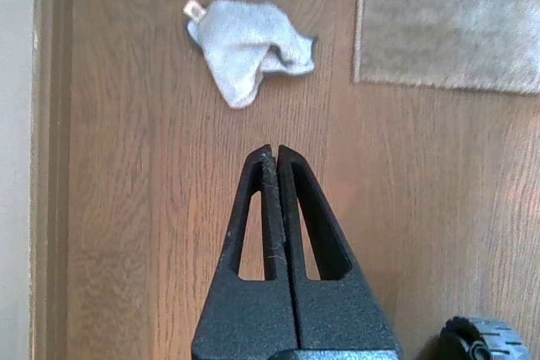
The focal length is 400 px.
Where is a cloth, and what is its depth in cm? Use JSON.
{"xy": [247, 48], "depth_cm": 50.2}
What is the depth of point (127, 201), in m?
0.578
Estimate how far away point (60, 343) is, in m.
0.578
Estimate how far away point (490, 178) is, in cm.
57.5
